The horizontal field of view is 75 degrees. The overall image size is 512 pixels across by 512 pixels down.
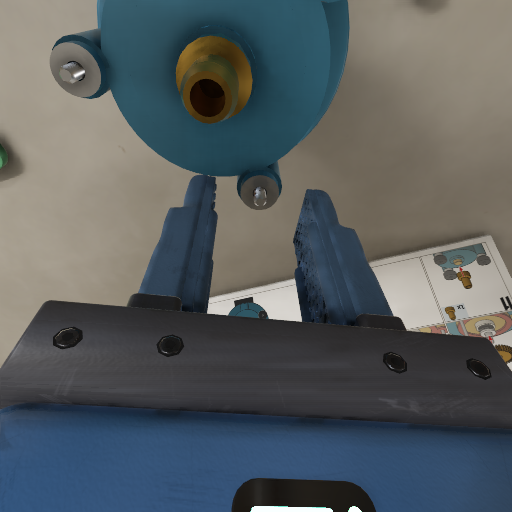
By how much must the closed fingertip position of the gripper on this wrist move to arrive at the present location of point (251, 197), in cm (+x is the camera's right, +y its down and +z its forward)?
(-0.3, -0.8, 1.4)

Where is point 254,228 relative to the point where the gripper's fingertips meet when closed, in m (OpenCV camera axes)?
(-0.002, -0.013, 0.264)

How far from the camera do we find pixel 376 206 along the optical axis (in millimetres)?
400

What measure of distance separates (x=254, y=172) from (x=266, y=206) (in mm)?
18

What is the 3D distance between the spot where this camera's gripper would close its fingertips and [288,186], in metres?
0.24

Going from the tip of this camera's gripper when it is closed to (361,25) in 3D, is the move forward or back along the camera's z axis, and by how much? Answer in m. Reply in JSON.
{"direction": "forward", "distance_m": 0.137}

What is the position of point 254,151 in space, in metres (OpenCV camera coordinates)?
(-0.001, -0.049, 0.158)

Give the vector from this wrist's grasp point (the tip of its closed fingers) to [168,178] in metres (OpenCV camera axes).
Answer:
(-0.098, -0.066, 0.221)

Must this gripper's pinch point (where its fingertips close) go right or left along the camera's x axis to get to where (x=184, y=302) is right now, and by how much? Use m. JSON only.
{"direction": "left", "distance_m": 0.018}

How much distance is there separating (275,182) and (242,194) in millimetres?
17

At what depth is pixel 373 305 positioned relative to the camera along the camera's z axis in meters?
0.09

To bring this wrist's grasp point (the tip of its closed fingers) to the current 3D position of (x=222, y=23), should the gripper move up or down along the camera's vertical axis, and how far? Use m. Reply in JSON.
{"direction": "up", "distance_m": 0.068}

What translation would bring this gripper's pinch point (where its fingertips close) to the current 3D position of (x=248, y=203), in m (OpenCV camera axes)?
(-0.004, -0.006, 0.016)

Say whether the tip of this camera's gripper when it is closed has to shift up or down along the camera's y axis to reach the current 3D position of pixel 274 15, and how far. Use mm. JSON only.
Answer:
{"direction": "up", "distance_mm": 70}

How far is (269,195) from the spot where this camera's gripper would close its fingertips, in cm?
1.7

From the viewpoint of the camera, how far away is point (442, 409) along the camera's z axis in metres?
0.06

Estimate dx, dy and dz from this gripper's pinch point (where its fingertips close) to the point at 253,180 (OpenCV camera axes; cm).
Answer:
(-0.2, -1.5, 0.8)

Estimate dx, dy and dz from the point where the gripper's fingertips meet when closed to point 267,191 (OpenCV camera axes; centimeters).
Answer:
(0.5, -1.1, 1.2)

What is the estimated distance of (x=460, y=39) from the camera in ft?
0.97
